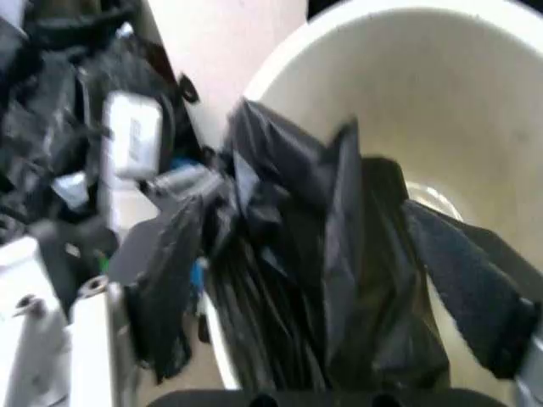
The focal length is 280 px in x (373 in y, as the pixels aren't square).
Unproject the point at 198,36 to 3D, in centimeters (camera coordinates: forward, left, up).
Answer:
(58.4, 14.9, 27.4)

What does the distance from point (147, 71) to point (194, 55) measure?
0.466 ft

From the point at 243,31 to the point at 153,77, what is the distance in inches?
11.66

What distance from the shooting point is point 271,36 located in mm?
482

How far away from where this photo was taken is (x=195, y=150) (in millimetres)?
804

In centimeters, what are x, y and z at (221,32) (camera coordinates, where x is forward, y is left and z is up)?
(54.1, 9.1, 25.9)

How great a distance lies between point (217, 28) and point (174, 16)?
0.393ft

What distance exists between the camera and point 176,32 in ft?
2.026

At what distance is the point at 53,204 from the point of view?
587mm

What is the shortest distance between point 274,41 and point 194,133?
40.0cm

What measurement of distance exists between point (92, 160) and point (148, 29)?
0.374 metres

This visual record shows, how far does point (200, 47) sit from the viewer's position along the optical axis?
59.8 centimetres

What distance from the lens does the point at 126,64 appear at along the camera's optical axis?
66.6 cm

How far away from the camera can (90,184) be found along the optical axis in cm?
56.7

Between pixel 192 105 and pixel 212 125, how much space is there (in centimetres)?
6.8

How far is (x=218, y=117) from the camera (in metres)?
0.699

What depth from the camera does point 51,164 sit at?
0.562 m

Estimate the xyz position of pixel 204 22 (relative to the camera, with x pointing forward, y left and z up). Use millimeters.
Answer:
(554, 130, 281)
